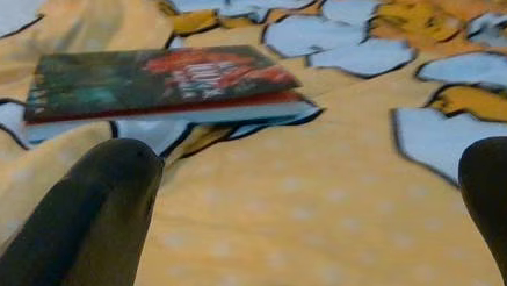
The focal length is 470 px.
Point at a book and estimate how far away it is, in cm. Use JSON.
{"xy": [154, 84], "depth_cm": 36.0}
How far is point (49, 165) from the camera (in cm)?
25.4
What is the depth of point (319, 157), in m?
0.329
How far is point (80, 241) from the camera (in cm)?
6.3
